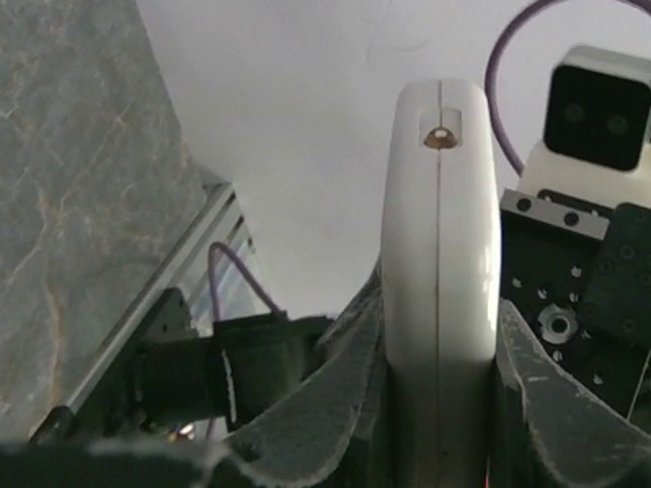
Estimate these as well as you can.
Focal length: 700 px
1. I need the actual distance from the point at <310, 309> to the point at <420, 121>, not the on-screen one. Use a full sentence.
The segment joining the point at <310, 309> and the point at <420, 121> has a length of 31 in.
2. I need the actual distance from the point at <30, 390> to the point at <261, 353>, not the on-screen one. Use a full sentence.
The segment joining the point at <30, 390> and the point at <261, 353> has a length of 5 in.
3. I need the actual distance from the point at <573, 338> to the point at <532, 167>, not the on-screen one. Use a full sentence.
The segment joining the point at <573, 338> and the point at <532, 167> has a length of 3 in.
